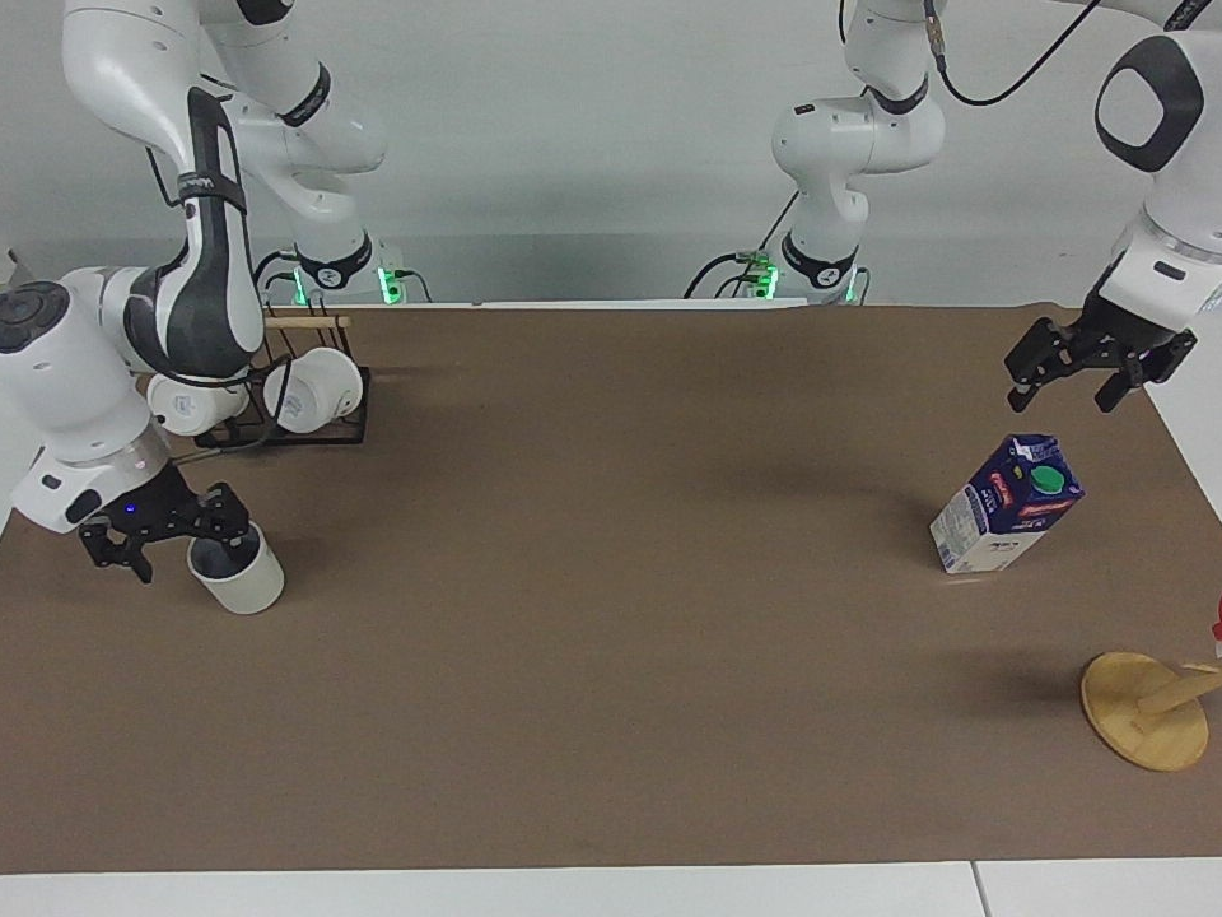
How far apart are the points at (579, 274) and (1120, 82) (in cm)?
147.6
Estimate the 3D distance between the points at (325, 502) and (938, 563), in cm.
79.0
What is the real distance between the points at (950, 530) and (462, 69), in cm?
125.6
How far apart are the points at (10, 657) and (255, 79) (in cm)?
74.9
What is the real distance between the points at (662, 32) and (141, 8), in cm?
107.6
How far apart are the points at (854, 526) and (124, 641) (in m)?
0.903
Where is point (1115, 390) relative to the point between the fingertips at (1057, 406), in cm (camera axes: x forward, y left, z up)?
-1.9, -4.5, 1.5
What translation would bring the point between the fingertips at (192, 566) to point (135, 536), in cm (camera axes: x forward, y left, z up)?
-8.0, 1.7, 4.0
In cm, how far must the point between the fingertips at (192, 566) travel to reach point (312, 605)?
14.5
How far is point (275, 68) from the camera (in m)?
0.974
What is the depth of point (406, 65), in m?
1.548
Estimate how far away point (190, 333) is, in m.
0.666
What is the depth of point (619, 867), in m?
0.779
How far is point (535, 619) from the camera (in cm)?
93.4
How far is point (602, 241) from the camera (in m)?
1.924
